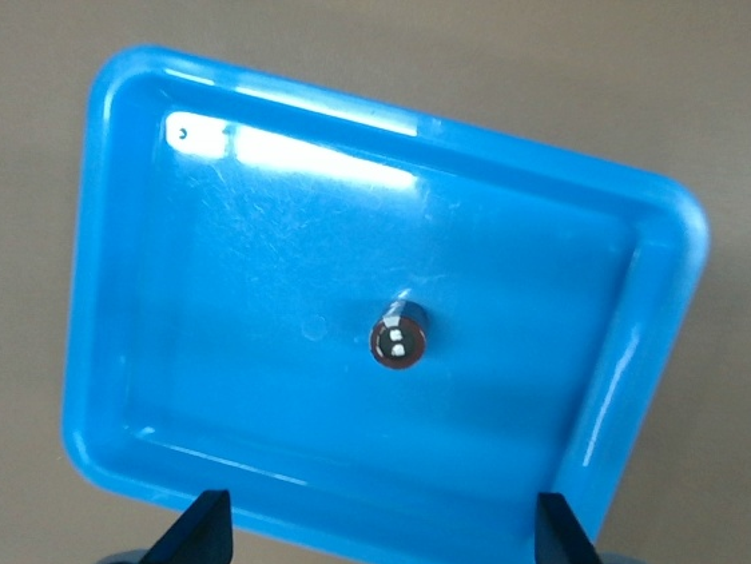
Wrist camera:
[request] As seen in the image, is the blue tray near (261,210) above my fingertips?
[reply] yes
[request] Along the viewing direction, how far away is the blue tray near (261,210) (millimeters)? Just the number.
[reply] 303
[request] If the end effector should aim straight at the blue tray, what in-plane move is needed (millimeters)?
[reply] 81 left / 118 up
